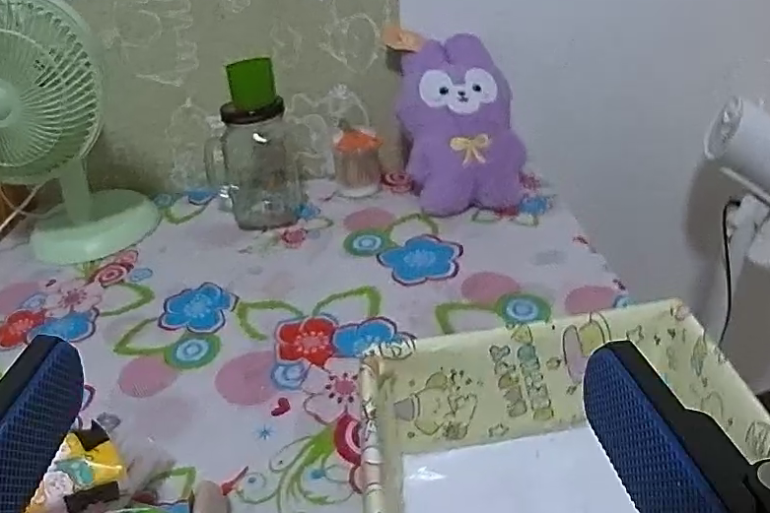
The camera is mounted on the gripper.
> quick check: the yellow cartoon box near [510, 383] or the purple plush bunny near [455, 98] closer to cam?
yellow cartoon box
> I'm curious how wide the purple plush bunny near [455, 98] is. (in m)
0.119
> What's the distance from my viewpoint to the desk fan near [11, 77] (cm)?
52.5
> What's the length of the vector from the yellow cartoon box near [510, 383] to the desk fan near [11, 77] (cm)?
50.6
